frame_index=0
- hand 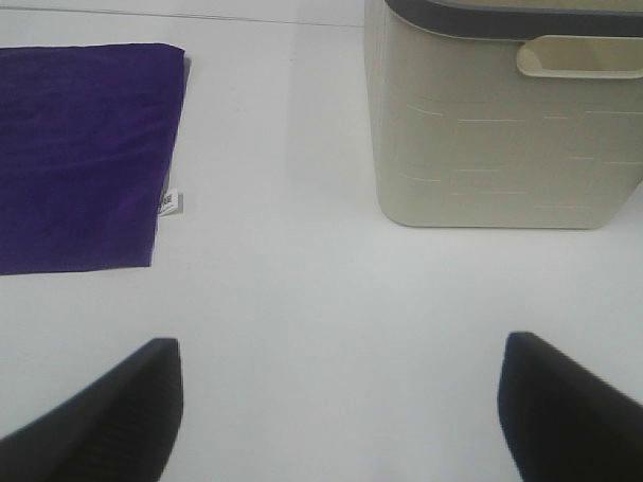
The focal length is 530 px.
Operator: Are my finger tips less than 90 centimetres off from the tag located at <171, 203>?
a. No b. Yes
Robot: b.
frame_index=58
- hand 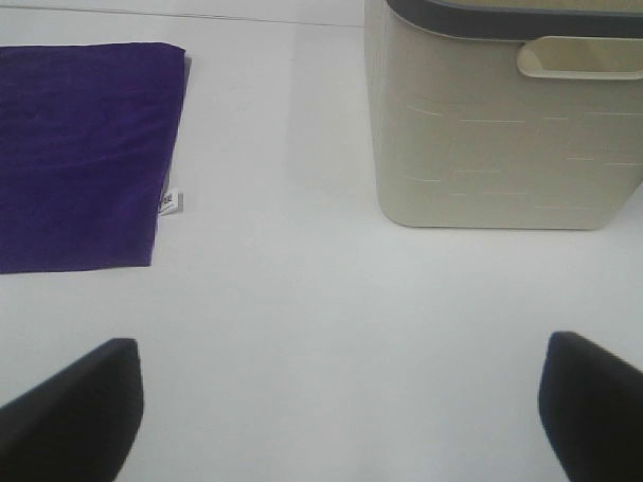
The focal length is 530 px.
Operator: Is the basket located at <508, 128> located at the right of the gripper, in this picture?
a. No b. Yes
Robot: b.
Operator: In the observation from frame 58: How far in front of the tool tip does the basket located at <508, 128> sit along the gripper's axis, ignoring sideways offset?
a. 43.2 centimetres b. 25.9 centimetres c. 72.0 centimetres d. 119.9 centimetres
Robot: b.
